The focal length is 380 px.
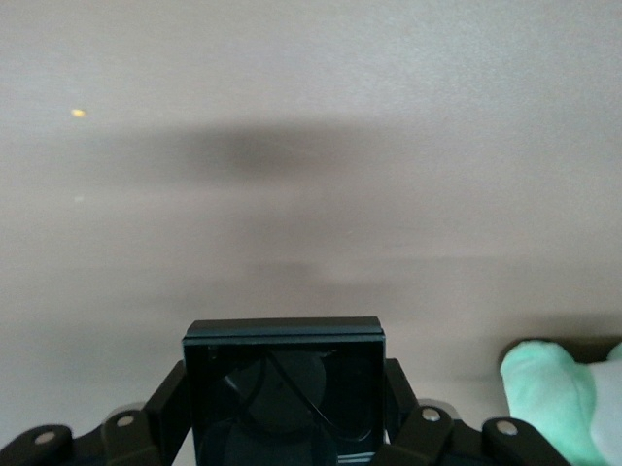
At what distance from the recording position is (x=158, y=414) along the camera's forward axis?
117 millimetres

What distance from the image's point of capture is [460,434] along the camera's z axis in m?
0.104

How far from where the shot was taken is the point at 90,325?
24.9cm

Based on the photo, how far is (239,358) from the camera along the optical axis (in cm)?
13.3

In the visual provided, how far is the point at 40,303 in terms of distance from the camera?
24.6cm

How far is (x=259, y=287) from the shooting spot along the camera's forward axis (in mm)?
230

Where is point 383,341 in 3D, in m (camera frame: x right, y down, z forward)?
(0.025, 0.038, 0.132)

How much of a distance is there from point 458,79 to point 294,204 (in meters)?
0.105

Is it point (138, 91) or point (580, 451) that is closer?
point (580, 451)

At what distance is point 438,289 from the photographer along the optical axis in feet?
0.725

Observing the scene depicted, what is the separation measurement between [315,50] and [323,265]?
11.5 cm

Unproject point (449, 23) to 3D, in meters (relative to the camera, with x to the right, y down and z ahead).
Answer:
(0.065, -0.101, 0.178)

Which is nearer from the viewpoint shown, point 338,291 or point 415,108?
point 415,108

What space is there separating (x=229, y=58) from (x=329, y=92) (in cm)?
5.4

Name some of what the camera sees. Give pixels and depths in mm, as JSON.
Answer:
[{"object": "black phone", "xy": [283, 380], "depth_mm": 134}]

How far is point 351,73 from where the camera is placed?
188 millimetres

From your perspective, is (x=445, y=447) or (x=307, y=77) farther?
(x=307, y=77)

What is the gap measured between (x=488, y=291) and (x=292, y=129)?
0.478ft
